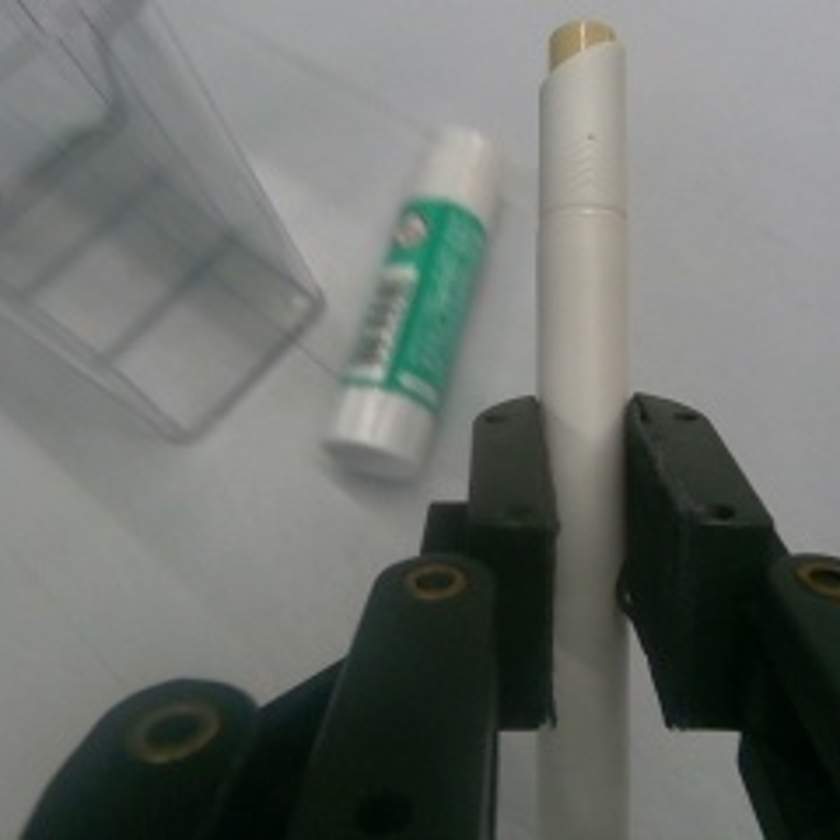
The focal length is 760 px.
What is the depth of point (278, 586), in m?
0.190
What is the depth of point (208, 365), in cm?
21.8
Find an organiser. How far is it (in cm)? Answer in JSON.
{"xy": [57, 229], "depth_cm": 14.7}
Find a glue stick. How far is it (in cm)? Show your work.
Location: (411, 306)
Opposite edges: (377, 289), (467, 319)
Size in the image = √((467 − 377)² + (319 − 289)²) = 95 px
Physical size ≈ 2.4 cm
Distance from the camera = focal length × physical size ÷ size in the image = 760 × 2.4 ÷ 95 = 19.2 cm
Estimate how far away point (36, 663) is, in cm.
18.9
